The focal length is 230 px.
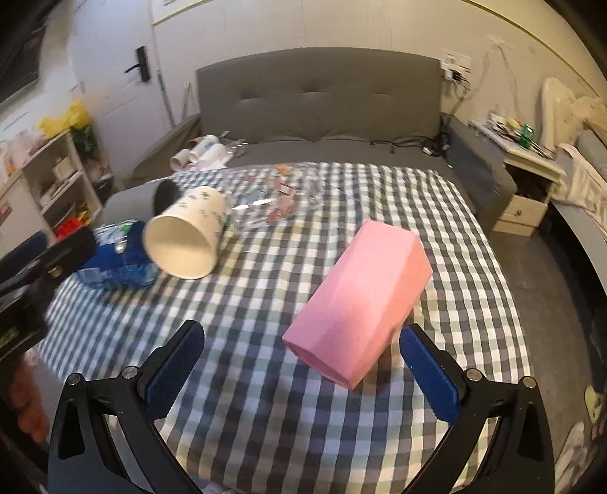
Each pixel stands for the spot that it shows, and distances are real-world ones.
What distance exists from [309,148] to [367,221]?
85.4 cm

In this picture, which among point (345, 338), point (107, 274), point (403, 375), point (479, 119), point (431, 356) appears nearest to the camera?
point (431, 356)

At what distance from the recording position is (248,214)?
0.887 feet

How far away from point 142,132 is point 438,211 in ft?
5.798

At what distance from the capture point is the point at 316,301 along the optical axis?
0.410ft

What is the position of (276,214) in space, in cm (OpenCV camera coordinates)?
(-3.0, -3.8, 26.5)

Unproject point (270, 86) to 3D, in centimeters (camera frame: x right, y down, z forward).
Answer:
(-14.9, -73.2, 88.1)

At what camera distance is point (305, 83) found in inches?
33.51

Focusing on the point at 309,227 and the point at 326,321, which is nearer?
the point at 326,321

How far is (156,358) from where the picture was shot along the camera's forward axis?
0.218 feet

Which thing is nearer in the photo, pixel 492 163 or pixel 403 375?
pixel 403 375

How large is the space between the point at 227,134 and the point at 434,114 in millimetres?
986

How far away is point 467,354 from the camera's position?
13.4 centimetres

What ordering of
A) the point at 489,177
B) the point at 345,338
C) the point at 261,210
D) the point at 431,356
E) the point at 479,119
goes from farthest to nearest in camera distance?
the point at 479,119 → the point at 489,177 → the point at 261,210 → the point at 345,338 → the point at 431,356

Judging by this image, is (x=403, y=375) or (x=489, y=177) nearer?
(x=403, y=375)

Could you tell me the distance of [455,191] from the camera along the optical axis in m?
0.293

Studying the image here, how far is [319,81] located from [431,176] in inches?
32.08

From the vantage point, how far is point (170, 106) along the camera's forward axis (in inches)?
41.30

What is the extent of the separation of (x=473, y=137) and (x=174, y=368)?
1.053 m

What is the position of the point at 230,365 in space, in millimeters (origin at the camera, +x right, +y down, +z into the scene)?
(-53, 86, 150)

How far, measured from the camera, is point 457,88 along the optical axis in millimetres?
762

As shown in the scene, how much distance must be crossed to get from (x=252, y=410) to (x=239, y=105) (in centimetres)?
117.1

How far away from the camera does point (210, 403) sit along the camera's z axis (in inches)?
5.04
